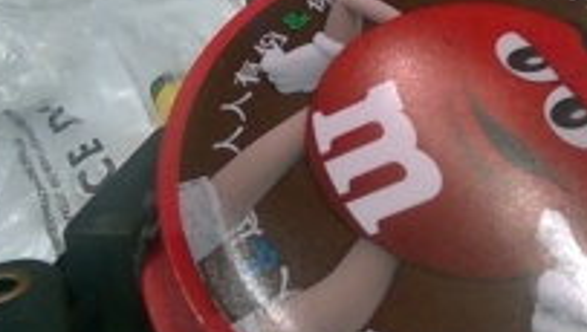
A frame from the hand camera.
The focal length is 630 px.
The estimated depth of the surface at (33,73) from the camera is 271mm.
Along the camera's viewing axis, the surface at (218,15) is 277mm out.
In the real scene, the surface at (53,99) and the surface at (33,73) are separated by 18mm, point to point.
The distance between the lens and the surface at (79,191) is 254mm.
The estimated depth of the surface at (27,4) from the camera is 270mm.
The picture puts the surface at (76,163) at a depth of 258mm.
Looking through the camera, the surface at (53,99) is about 286mm away.
